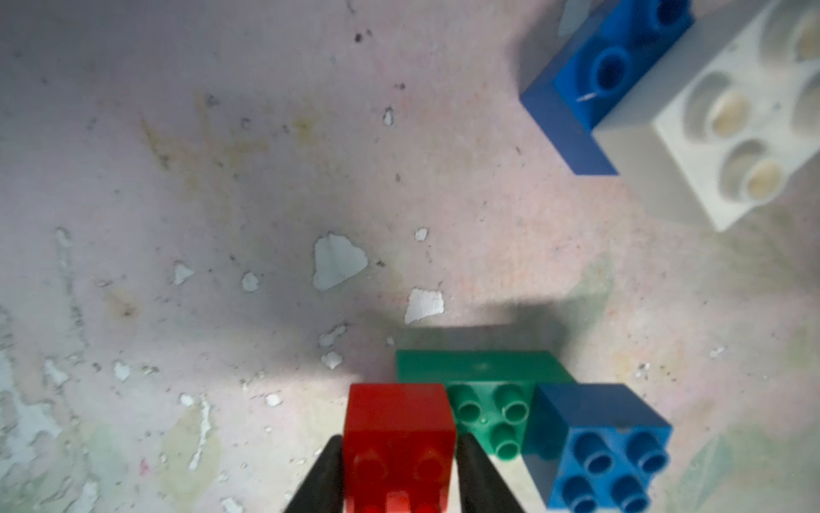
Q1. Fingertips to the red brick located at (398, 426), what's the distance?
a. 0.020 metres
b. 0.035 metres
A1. a. 0.020 metres

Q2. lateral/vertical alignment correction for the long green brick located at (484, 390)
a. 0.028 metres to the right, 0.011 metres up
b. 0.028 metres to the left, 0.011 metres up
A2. a. 0.028 metres to the right, 0.011 metres up

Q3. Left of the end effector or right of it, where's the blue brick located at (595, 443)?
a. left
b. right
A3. b. right

